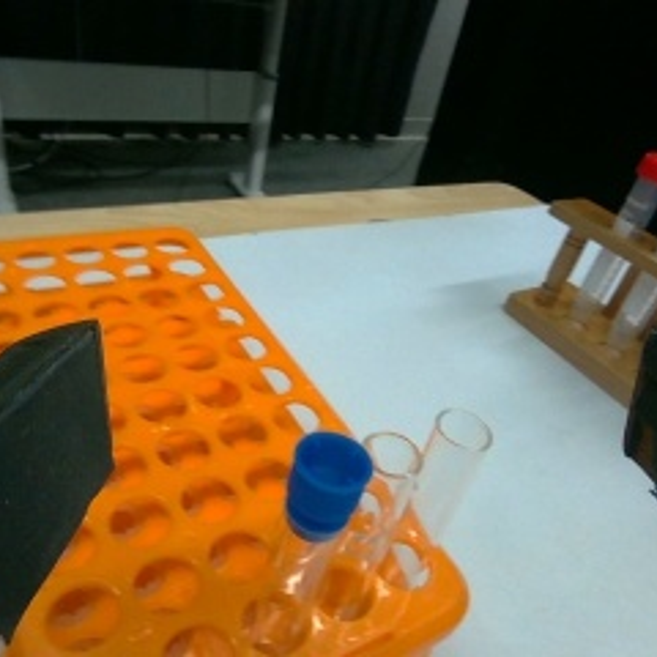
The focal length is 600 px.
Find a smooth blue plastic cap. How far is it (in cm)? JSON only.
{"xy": [329, 474], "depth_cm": 12.1}
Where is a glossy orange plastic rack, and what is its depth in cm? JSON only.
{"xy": [151, 584], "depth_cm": 16.8}
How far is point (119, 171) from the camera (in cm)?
192.8
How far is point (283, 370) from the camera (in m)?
0.248
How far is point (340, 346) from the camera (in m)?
0.351
